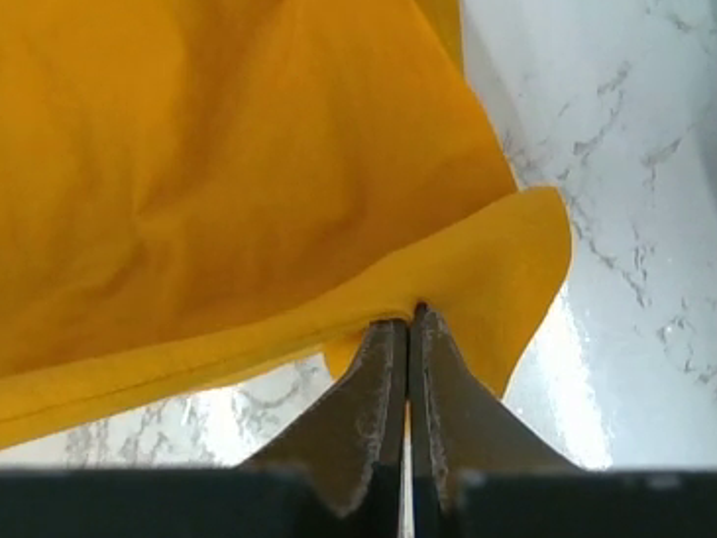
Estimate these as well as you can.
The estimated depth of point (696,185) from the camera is 284 millimetres.
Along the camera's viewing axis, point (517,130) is 292 millimetres out.
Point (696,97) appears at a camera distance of 282 millimetres.
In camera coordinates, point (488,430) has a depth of 88 millimetres.
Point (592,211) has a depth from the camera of 290 millimetres.
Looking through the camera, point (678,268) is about 286 millimetres away.
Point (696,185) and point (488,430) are 232 millimetres apart.
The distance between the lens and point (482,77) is 292 millimetres.
